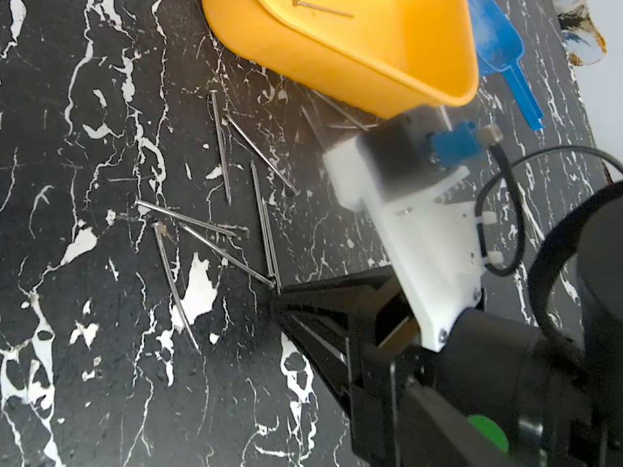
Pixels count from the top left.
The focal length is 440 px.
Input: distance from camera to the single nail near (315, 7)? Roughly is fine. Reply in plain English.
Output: Maybe 37 cm.
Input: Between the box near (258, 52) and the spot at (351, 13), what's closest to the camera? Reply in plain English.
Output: The box near (258, 52).
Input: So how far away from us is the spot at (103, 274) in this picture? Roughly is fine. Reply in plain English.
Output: The spot at (103, 274) sits about 22 cm away.
